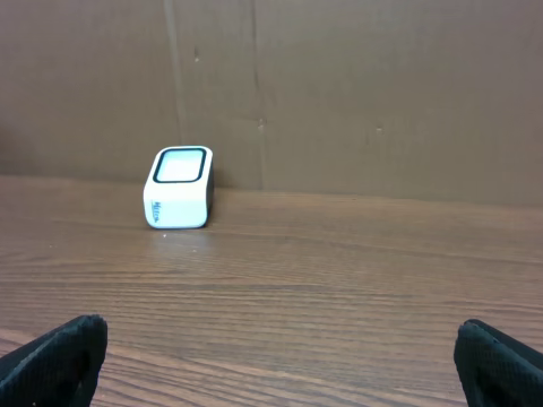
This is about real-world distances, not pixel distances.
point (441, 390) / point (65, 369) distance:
291 millimetres
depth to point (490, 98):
510 millimetres
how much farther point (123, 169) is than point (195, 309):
337 millimetres
